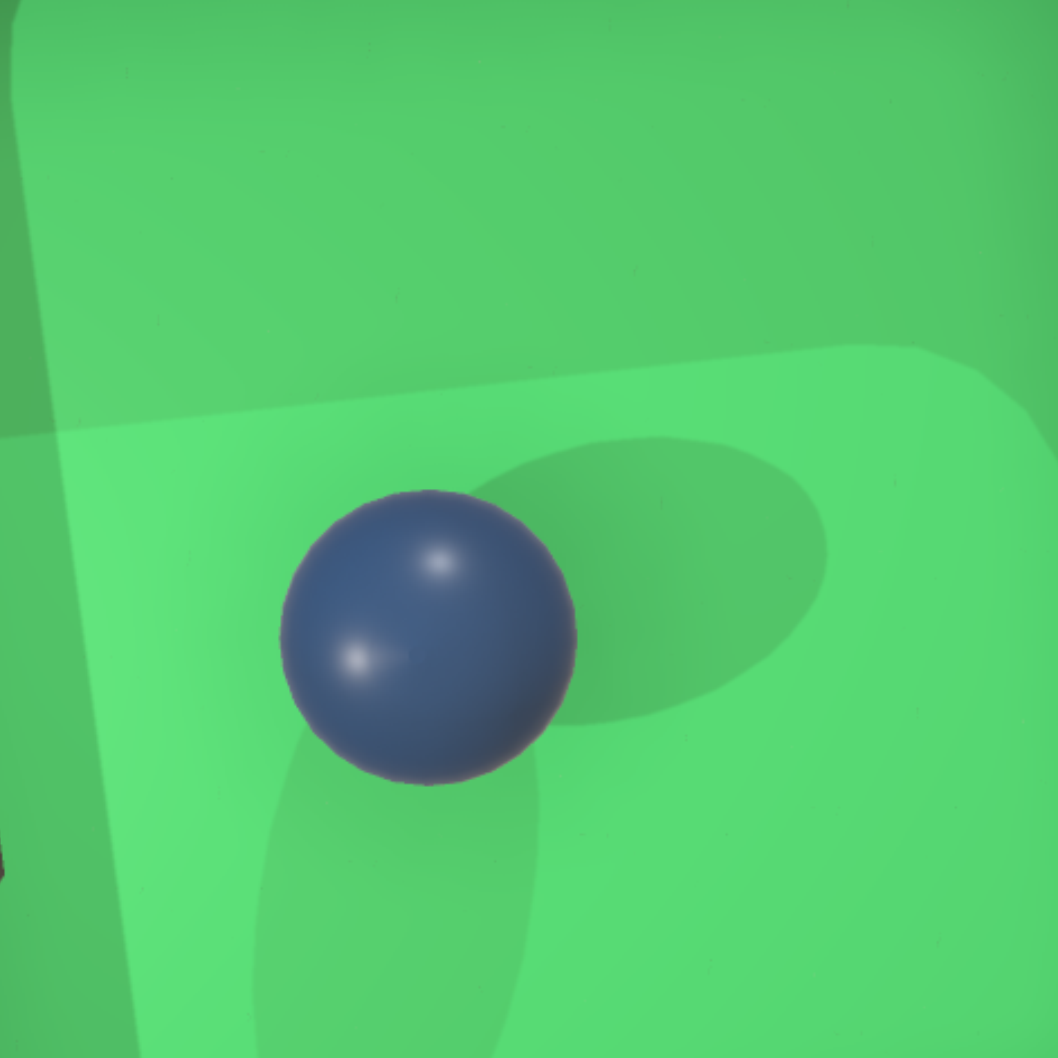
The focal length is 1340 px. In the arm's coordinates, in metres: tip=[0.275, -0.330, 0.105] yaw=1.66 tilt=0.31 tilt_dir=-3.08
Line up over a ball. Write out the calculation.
Ball: pixel (427, 636)
Going straight down, the gripper lands at: (537, 663)
Error right in the image: about -0.020 m
Error up in the image: about 0.005 m
Image right, in the arm's axes = (cos(yaw), sin(yaw)) = (cos(1.66), sin(1.66)) = (-0.089, 0.996)
Image up, in the arm's axes = (-sin(yaw), cos(yaw)) = (-0.996, -0.089)
Move = error right * image right + error up * image up = -0.020 * (-0.089, 0.996) + 0.005 * (-0.996, -0.089) = (-0.003, -0.020) m
Target = tip + move = (0.275, -0.330) + (-0.003, -0.020) = (0.272, -0.350) m
Distance to move = sqrt((-0.003)^2 + (-0.020)^2) = 0.02022 m
Already lined up (within 0.02 m)? 0.02022 >= 0.02, so no
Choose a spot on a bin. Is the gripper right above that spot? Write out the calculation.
Bin: pixel (758, 448)
Going straight down, the gripper lands at: (537, 663)
Error right in the image: about 0.046 m
Error up in the image: about 0.041 m
Image right, in the arm's axes = (cos(yaw), sin(yaw)) = (cos(1.66), sin(1.66)) = (-0.089, 0.996)
Image up, in the arm's axes = (-sin(yaw), cos(yaw)) = (-0.996, -0.089)
Move = error right * image right + error up * image up = 0.046 * (-0.089, 0.996) + 0.041 * (-0.996, -0.089) = (-0.045, 0.042) m
Target = tip + move = (0.275, -0.330) + (-0.045, 0.042) = (0.230, -0.288) m
Distance to move = sqrt((-0.045)^2 + 0.042^2) = 0.062 m
Lined up (within 0.02 m)? 0.062 >= 0.02, so no
